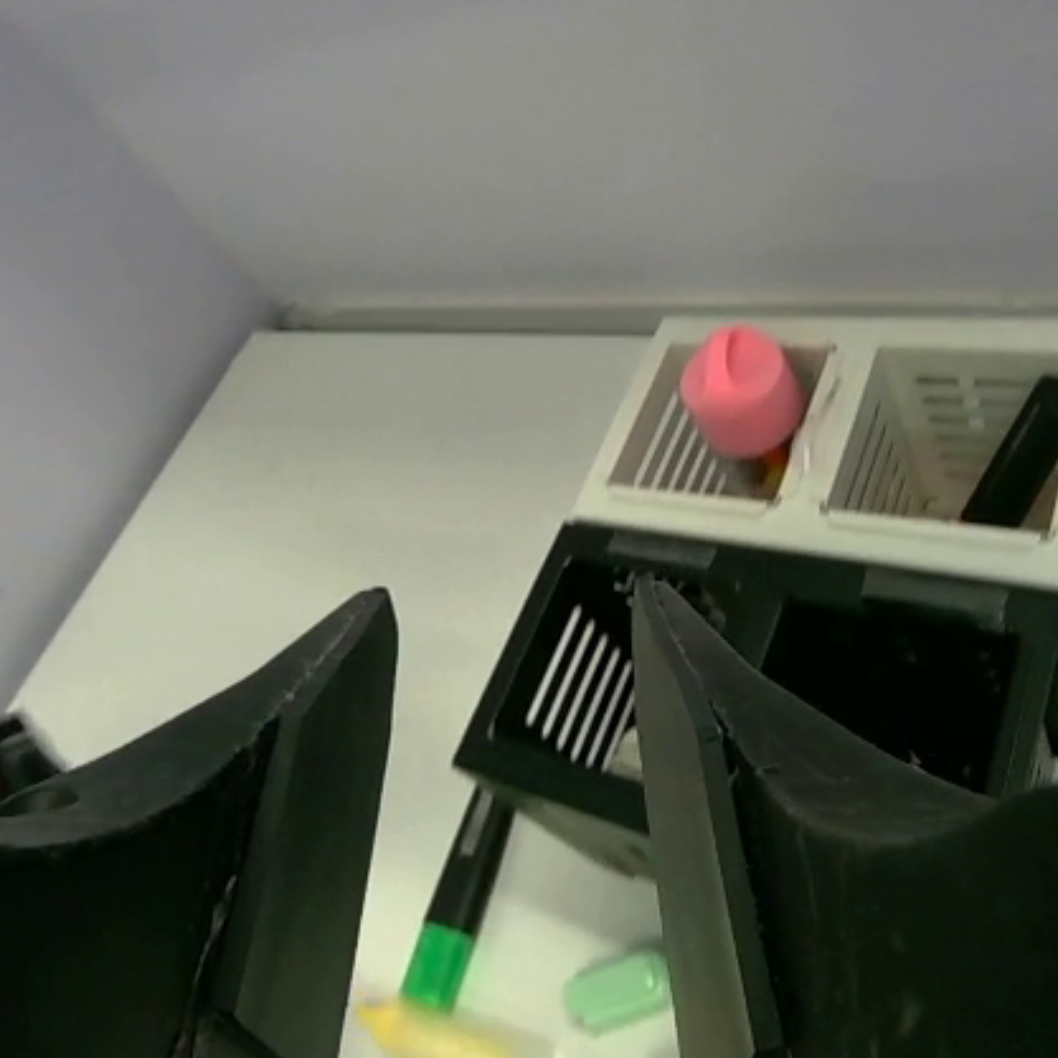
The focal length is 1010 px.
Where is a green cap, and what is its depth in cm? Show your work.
Pixel: (437, 965)
Edge pixels: (425, 1006), (450, 929)
Span in pixels = sqrt((450 - 425)^2 + (1006 - 929)^2) = 81 px
Physical span: about 3.4 cm
Distance from the camera = focal length * physical span / span in pixels = 1010 * 3.4 / 81 = 42.4 cm
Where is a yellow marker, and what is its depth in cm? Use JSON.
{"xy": [445, 1041], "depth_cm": 42.6}
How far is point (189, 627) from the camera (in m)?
0.681
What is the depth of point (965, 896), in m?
0.036
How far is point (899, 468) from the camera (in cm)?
40.5
